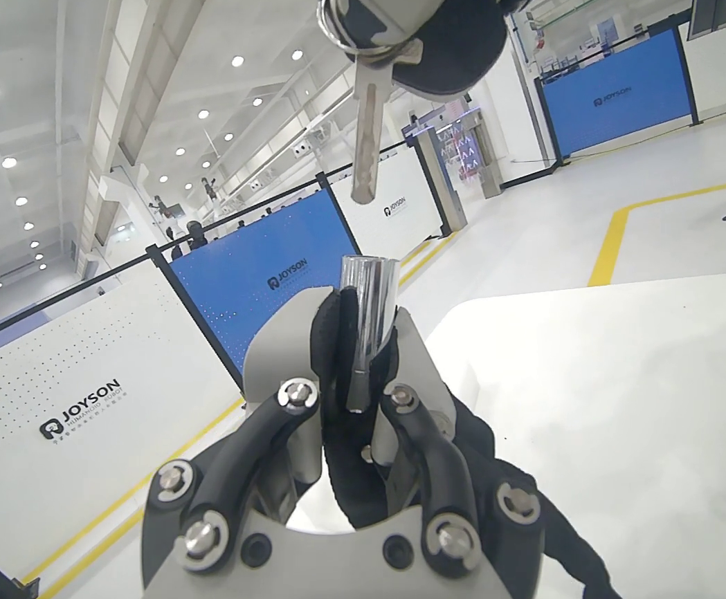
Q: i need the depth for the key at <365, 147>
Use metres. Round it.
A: 0.1 m.
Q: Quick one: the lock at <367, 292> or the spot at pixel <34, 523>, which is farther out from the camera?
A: The spot at pixel <34, 523>.
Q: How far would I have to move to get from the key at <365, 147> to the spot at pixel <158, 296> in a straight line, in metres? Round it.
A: 2.3 m.
